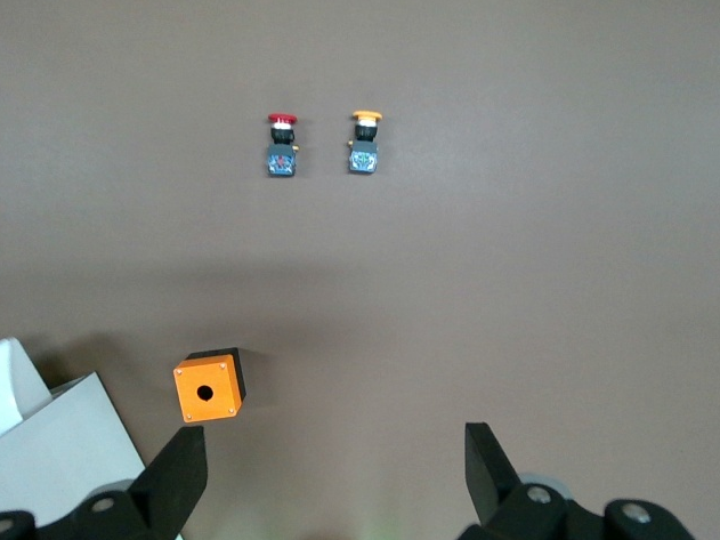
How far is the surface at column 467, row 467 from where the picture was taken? 15.1 centimetres
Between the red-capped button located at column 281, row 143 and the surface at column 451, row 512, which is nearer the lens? the red-capped button located at column 281, row 143
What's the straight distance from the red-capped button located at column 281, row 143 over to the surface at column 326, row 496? 53.5 centimetres
